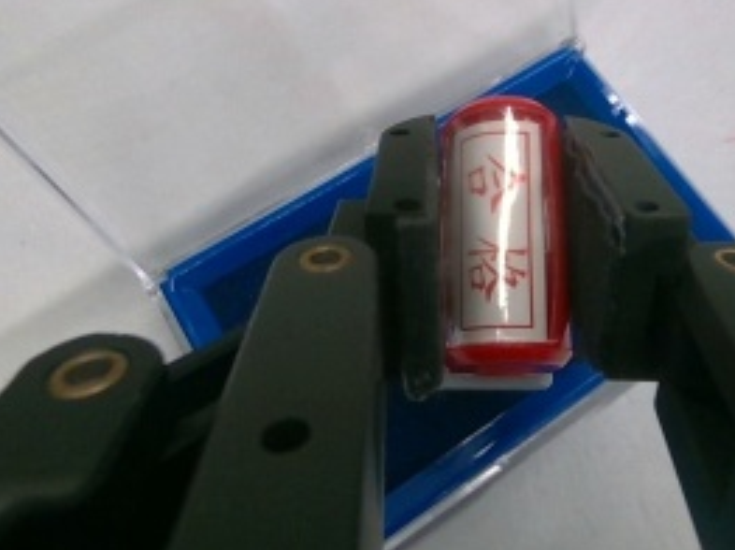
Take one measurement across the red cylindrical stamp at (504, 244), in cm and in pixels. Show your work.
Actual span ~ 4.7 cm
Opposite edges: (499, 99), (509, 374)
Span in the image = sqrt((509 - 499)**2 + (374 - 99)**2) = 275 px
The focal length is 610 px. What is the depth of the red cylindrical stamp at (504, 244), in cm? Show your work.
Depth = focal length * actual span / span in the image = 610 * 4.7 / 275 = 10.4 cm
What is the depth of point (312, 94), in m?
0.19
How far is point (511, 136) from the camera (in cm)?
10.6
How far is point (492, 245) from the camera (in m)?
0.10
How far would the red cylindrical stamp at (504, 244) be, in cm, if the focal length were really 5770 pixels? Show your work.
Depth = focal length * actual span / span in the image = 5770 * 4.7 / 275 = 98.6 cm
